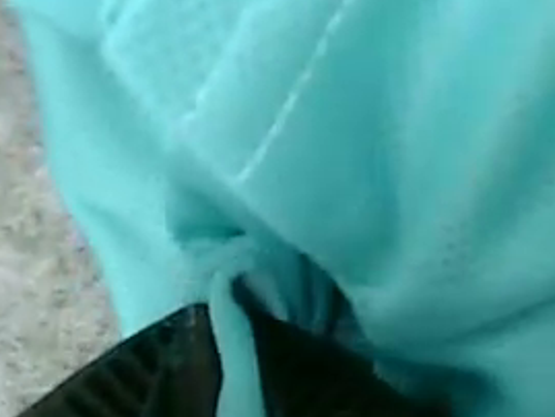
Q: How far away does the spot at (149, 221) sit from the point where this was shot? No need to be exact.
A: roughly 0.12 m
Q: i need the depth for the spot at (112, 15)
No need to be exact.
A: roughly 0.10 m
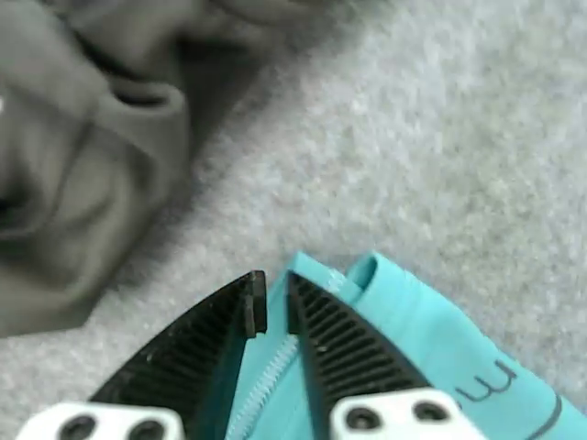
Q: How far away does the spot at (331, 377) sit from the point where this was shot? No need to be exact.
A: roughly 0.08 m
Q: i need the depth for the spot at (251, 103)
No need to be exact.
A: roughly 0.13 m
